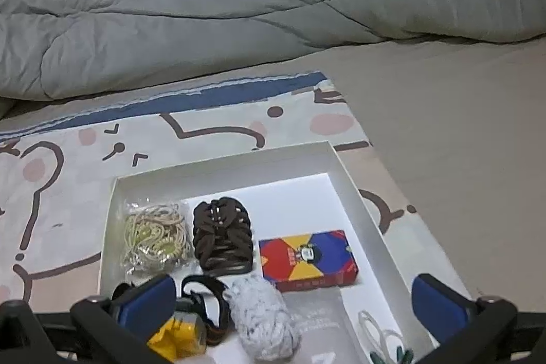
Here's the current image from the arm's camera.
How far does the colourful small box at (302,261) extend at its longest?
a. 91 mm
b. 48 mm
Answer: a
When you look at this picture and think about how far things are from the camera, which would you say is nearer, the colourful small box at (302,261) or the grey duvet at (53,24)?
a. the grey duvet
b. the colourful small box
Answer: b
Taking depth into account, what's the distance between the grey duvet at (53,24) and the colourful small box at (302,261)?
a. 387 mm
b. 201 mm
c. 104 mm
d. 746 mm
Answer: d
